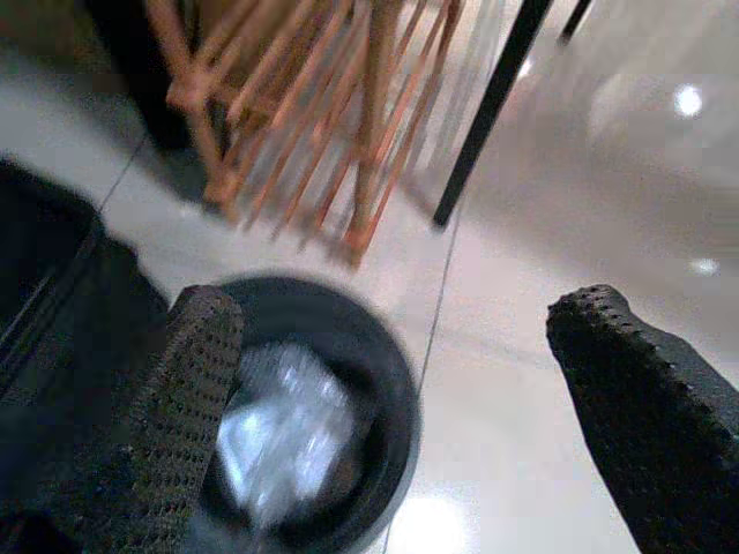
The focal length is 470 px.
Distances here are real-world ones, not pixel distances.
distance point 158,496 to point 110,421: 1.4 centimetres.
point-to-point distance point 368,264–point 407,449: 35.9 centimetres.
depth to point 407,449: 36.7 centimetres.
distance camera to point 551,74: 87.5 centimetres.
